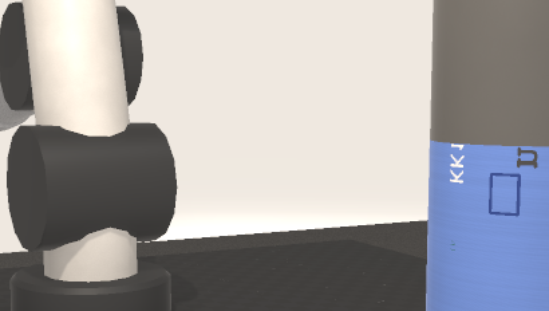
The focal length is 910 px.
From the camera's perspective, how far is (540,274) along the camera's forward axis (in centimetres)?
39.4

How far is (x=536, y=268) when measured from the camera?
15.53 inches

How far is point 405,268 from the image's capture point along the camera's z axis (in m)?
0.924

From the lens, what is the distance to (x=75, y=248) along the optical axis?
2.213 ft

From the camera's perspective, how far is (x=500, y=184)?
39.7cm

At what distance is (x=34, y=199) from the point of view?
0.663 metres

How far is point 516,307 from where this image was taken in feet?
1.304

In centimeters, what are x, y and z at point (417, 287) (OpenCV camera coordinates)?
(12.8, 12.0, 83.8)

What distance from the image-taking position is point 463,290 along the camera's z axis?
41.0cm

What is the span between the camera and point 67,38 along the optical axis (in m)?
0.687
